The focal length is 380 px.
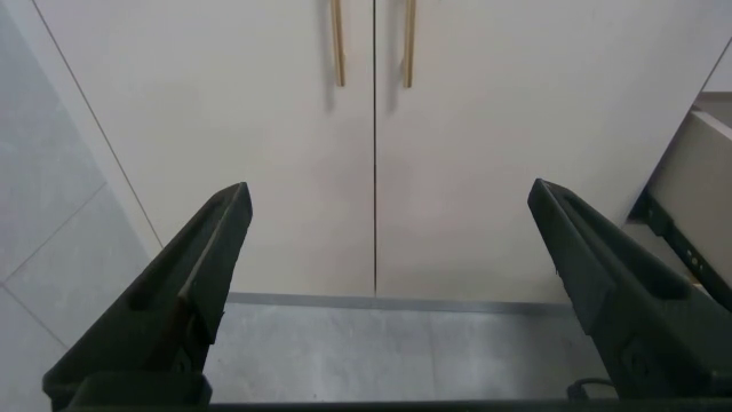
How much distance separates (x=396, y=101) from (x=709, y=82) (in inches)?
15.61

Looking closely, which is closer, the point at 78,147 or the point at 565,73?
the point at 565,73

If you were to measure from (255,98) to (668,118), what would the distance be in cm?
56.3

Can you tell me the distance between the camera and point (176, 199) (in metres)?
0.643

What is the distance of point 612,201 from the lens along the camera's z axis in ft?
1.970

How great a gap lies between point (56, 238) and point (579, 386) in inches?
38.19

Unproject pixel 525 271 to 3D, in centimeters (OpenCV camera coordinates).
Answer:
(31.0, 11.9, 72.4)

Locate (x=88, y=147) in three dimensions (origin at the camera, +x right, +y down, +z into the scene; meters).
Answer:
(-0.431, -0.099, 0.581)

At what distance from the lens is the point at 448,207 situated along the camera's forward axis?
0.630 metres

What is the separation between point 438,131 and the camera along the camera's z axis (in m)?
0.539

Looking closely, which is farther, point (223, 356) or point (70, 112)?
point (223, 356)

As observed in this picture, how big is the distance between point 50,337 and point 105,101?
0.348m

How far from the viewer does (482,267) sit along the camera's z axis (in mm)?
723

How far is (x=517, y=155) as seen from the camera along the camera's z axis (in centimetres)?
55.7

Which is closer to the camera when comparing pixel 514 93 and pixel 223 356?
pixel 514 93

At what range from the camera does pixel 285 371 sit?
815 mm

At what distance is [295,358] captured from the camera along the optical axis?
2.733ft
